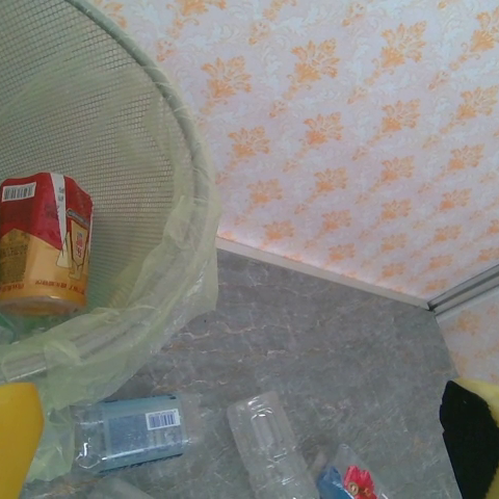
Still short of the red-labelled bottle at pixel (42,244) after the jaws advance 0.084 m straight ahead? Yep.
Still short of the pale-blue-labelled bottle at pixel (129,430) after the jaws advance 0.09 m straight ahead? Yep.
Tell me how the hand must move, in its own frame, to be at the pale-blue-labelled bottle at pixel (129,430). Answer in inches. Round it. In the end effector's own frame, reaching the pale-blue-labelled bottle at pixel (129,430) takes a move of 4 in to the left, 9 in down and 7 in forward.
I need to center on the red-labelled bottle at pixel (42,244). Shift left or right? That's left.
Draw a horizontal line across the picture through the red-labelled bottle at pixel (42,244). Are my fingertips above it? Nope.
